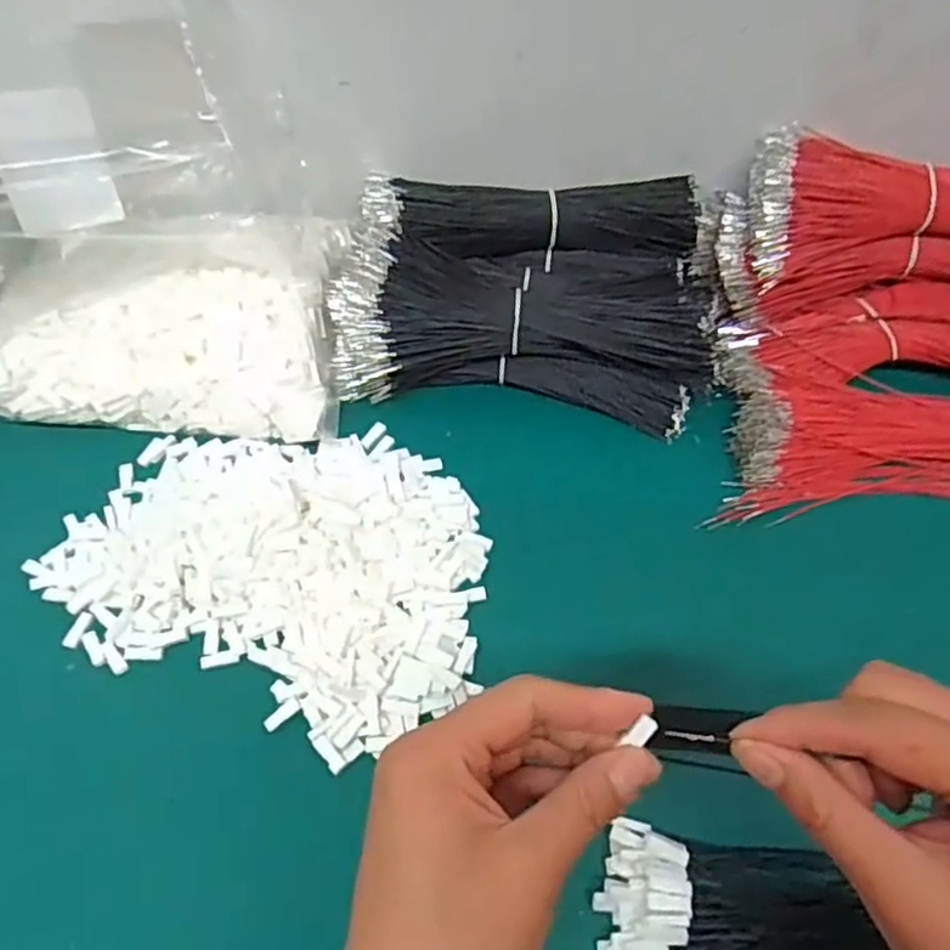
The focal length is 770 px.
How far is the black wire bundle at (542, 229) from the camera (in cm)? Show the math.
Edge pixels: (396, 225), (697, 223)
Real span ≈ 20.5 cm
Span in pixels = √((697 − 396)² + (225 − 223)²) = 301 px
Depth = focal length × real span / span in pixels = 770 × 20.5 / 301 = 52.4 cm
